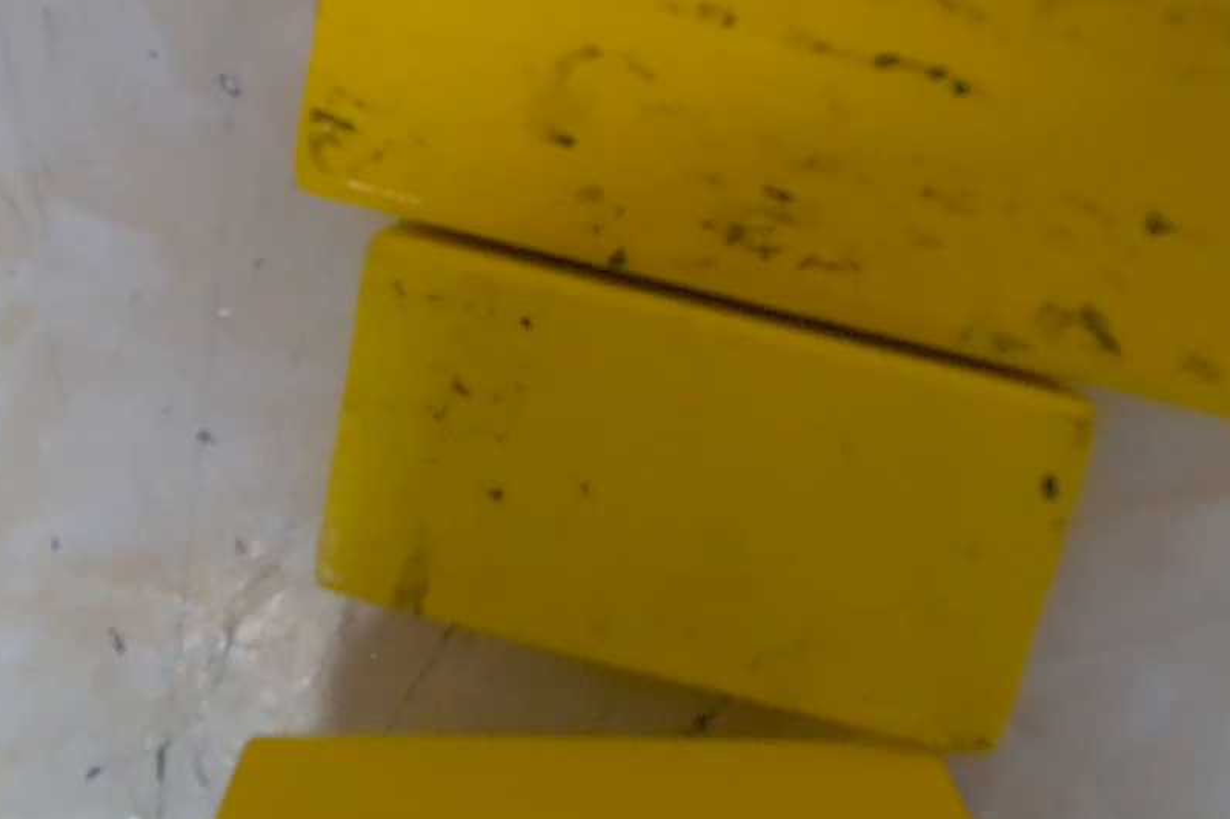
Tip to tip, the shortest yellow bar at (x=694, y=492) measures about 6 cm.
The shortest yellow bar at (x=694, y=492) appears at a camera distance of 9 cm.
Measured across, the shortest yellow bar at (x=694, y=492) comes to 3 cm.
